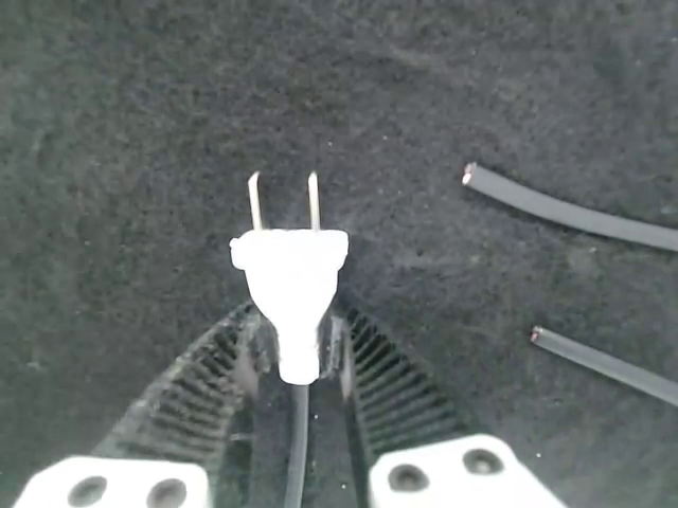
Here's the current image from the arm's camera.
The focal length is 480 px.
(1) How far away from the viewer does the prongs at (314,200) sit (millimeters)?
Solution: 107 mm.
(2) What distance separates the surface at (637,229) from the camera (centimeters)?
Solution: 10.7 cm.
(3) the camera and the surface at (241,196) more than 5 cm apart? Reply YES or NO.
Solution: YES.
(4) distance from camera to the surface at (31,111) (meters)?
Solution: 0.102 m.
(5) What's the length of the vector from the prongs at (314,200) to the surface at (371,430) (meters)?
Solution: 0.049 m.
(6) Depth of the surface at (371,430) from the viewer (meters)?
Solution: 0.085 m.
